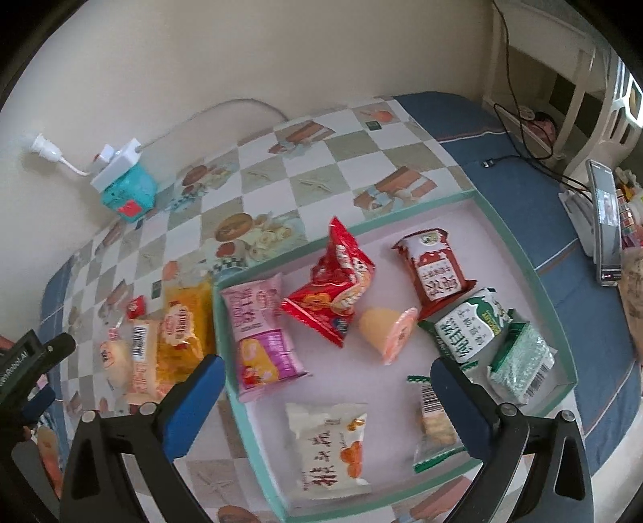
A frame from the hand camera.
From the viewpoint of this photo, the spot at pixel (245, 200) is 0.297 meters away.
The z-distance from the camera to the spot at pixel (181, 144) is 0.327 meters.
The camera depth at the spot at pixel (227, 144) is 0.362 meters.
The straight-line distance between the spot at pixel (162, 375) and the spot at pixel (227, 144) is 0.377 meters.
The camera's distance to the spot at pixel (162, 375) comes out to 0.197 meters.
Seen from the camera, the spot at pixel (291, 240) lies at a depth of 0.258 meters.
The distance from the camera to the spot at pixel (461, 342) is 0.166 meters.
